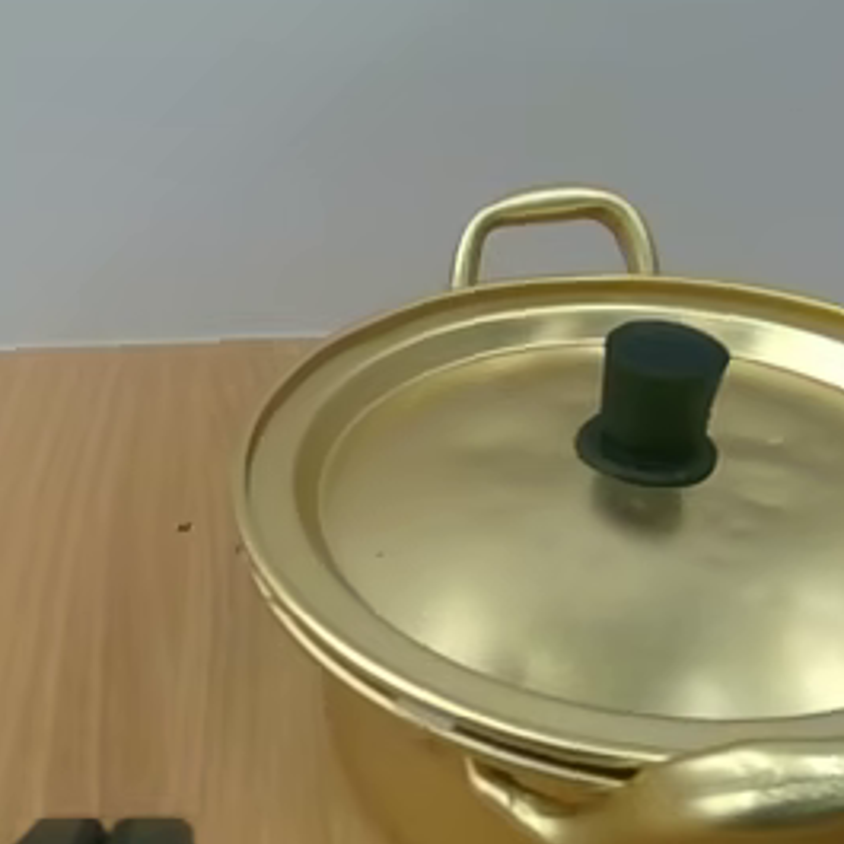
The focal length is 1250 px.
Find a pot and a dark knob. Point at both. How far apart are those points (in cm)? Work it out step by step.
Pot: at (689, 587), depth ≈ 22.1 cm
Dark knob: at (660, 371), depth ≈ 23.0 cm
Difference across the image ≈ 4.0 cm
Depth difference = 23.0 - 22.1 = 0.9 cm
Straight-line distance = √(difference across the image² + depth difference²) = √(4.0² + 0.9²) = 4.1 cm
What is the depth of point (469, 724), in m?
0.20
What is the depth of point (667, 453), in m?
0.24
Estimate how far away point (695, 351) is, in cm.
23.4
